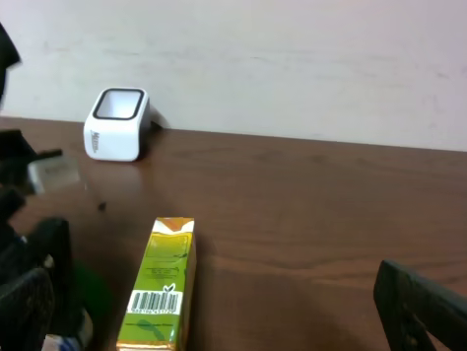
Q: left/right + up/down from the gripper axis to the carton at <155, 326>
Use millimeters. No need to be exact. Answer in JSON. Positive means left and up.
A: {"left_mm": 34, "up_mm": -102}
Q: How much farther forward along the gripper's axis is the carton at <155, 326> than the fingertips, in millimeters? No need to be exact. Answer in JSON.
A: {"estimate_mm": 75}
